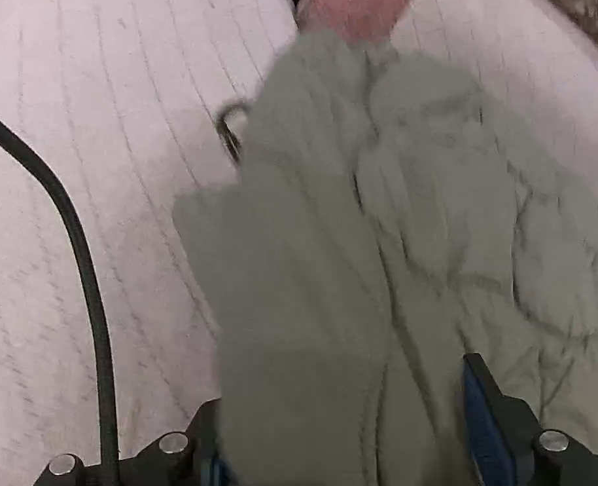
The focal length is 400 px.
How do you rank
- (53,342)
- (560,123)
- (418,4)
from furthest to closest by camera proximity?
(560,123) → (418,4) → (53,342)

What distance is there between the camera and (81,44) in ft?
0.842

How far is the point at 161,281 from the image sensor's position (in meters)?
0.206

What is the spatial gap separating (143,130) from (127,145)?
0.69 inches

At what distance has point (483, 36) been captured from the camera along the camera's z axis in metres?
0.398

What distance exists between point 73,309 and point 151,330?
0.139 feet

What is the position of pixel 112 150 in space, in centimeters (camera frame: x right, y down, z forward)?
(-11.9, -5.7, 23.0)

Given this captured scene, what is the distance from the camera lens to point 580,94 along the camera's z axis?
430 millimetres

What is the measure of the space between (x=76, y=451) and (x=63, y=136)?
0.180 meters

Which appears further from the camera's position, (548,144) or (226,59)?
(548,144)

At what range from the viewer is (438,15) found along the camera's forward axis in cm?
39.0

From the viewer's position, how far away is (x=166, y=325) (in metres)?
0.195

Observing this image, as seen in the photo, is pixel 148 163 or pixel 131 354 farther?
pixel 148 163

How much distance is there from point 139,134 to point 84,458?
0.632ft

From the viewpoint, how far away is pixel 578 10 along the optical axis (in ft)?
1.282

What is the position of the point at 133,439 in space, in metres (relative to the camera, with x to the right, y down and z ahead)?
(-0.080, 0.088, 0.160)

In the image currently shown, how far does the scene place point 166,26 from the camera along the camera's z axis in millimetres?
304
